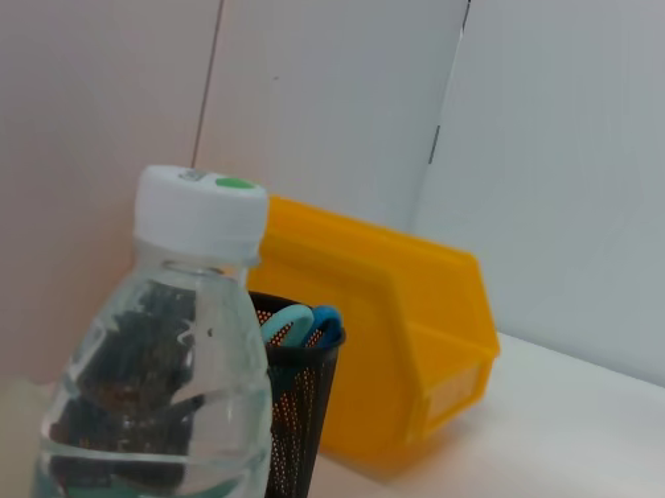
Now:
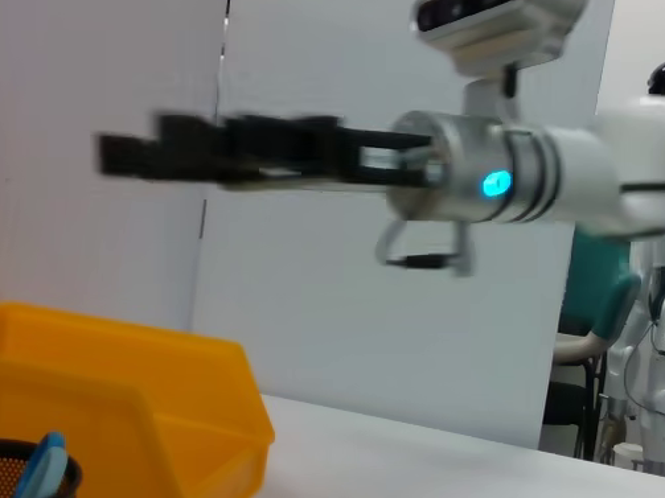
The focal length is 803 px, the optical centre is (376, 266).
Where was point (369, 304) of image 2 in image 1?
[596, 247]
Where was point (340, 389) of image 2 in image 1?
[554, 330]
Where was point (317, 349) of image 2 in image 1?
[535, 287]
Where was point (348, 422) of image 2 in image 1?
[560, 362]
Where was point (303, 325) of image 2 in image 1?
[523, 261]
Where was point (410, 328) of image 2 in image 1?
[637, 277]
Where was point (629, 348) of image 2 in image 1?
out of view
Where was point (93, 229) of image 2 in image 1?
[341, 139]
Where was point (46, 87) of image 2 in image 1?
out of view
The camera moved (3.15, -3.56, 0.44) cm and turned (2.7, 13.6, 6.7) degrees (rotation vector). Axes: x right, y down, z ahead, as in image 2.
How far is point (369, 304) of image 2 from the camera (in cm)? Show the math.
Match in image 1: (596, 247)
Lens distortion: small
Without the rotation = (596, 247) rotated by (-2.7, -13.6, -6.7) degrees = (399, 271)
Parallax in y = 271 - 304 = -33 px
Pixels from centre = 271 - 266 = 5 px
Depth = (focal length · move down - pixels from centre · move ahead) / parallax = (803 · (-3.56) - 5 · 0.44) / (-33) = (-2858.68 - 2.2) / (-33) = -2860.88 / (-33) = 86.7 cm
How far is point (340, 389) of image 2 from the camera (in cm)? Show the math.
Match in image 1: (554, 330)
Lens distortion: small
Without the rotation = (554, 330) rotated by (-2.7, -13.6, -6.7) degrees = (370, 356)
Parallax in y = 356 - 389 = -33 px
Pixels from centre = 356 - 266 = 90 px
Depth = (focal length · move down - pixels from centre · move ahead) / parallax = (803 · (-3.56) - 90 · 0.44) / (-33) = (-2858.68 - 39.6) / (-33) = -2898.28 / (-33) = 87.8 cm
